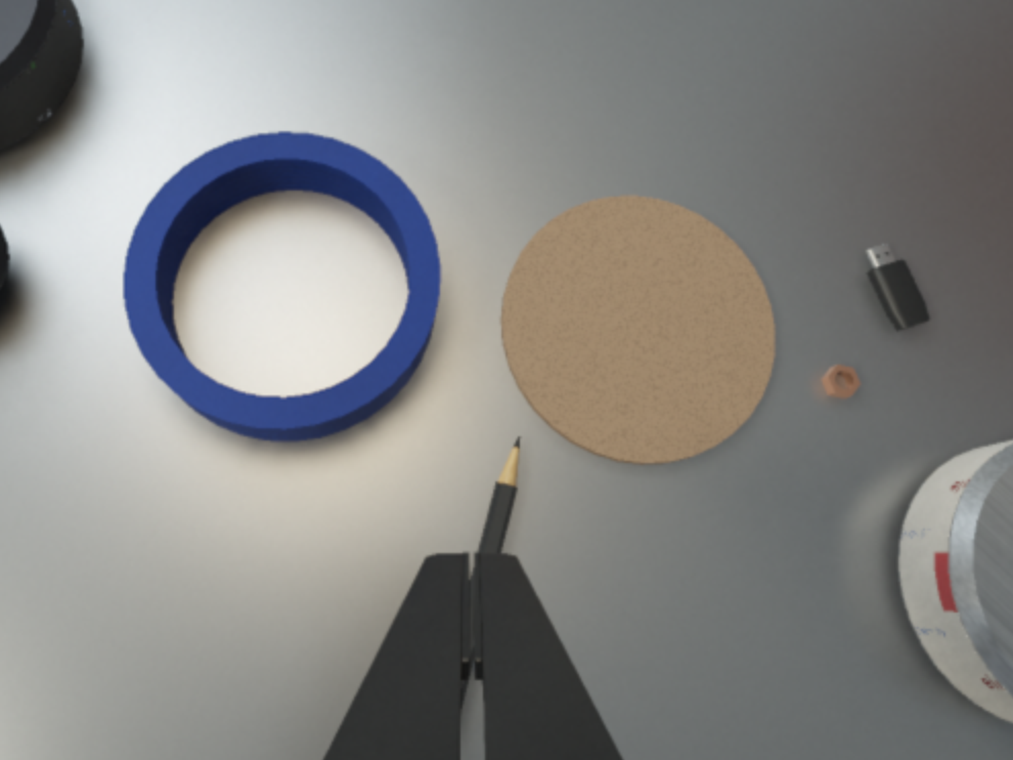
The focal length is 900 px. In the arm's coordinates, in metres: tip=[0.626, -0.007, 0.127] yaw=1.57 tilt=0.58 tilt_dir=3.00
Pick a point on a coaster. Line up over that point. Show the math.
Coaster: at (637, 330)
Where the gripper would land: (440, 569)
Gap right in the picture ≈ 0.064 m
Gap up in the picture ≈ 0.075 m
Picture right, in the arm's axes = (cos(yaw), sin(yaw)) = (cos(1.57), sin(1.57)) = (0.001, 1.000)
Picture up, in the arm's axes = (-sin(yaw), cos(yaw)) = (-1.000, 0.001)
Move = gap right · picture right + gap up · picture up = 0.064 · (0.001, 1.000) + 0.075 · (-1.000, 0.001) = (-0.075, 0.064) m
Target = tip + move = (0.626, -0.007) + (-0.075, 0.064) = (0.551, 0.057) m
Distance to move = √((-0.075)² + 0.064²) = 0.099 m
Lined up before the move (within 0.02 m)? 0.099 ≥ 0.02, so no
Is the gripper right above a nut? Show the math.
Nut: at (846, 375)
Where the gripper would land: (440, 569)
Gap right in the picture ≈ 0.134 m
Gap up in the picture ≈ 0.062 m
Picture right, in the arm's axes = (cos(yaw), sin(yaw)) = (cos(1.57), sin(1.57)) = (0.001, 1.000)
Picture up, in the arm's axes = (-sin(yaw), cos(yaw)) = (-1.000, 0.001)
Move = gap right · picture right + gap up · picture up = 0.134 · (0.001, 1.000) + 0.062 · (-1.000, 0.001) = (-0.062, 0.134) m
Target = tip + move = (0.626, -0.007) + (-0.062, 0.134) = (0.564, 0.127) m
Distance to move = √((-0.062)² + 0.134²) = 0.148 m
Lined up (within 0.02 m)? 0.148 ≥ 0.02, so no
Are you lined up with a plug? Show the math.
Plug: at (897, 289)
Where the gripper would land: (440, 569)
Gap right in the picture ≈ 0.154 m
Gap up in the picture ≈ 0.091 m
Picture right, in the arm's axes = (cos(yaw), sin(yaw)) = (cos(1.57), sin(1.57)) = (0.001, 1.000)
Picture up, in the arm's axes = (-sin(yaw), cos(yaw)) = (-1.000, 0.001)
Move = gap right · picture right + gap up · picture up = 0.154 · (0.001, 1.000) + 0.091 · (-1.000, 0.001) = (-0.091, 0.154) m
Target = tip + move = (0.626, -0.007) + (-0.091, 0.154) = (0.535, 0.147) m
Distance to move = √((-0.091)² + 0.154²) = 0.179 m
Lined up (within 0.02 m)? 0.179 ≥ 0.02, so no
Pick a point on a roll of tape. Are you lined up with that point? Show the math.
Roll of tape: at (232, 187)
Where the gripper would land: (440, 569)
Gap right in the picture ≈ -0.069 m
Gap up in the picture ≈ 0.118 m
Picture right, in the arm's axes = (cos(yaw), sin(yaw)) = (cos(1.57), sin(1.57)) = (0.001, 1.000)
Picture up, in the arm's axes = (-sin(yaw), cos(yaw)) = (-1.000, 0.001)
Move = gap right · picture right + gap up · picture up = -0.069 · (0.001, 1.000) + 0.118 · (-1.000, 0.001) = (-0.118, -0.069) m
Target = tip + move = (0.626, -0.007) + (-0.118, -0.069) = (0.508, -0.076) m
Distance to move = √((-0.118)² + (-0.069)²) = 0.137 m
Lined up (within 0.02 m)? 0.137 ≥ 0.02, so no
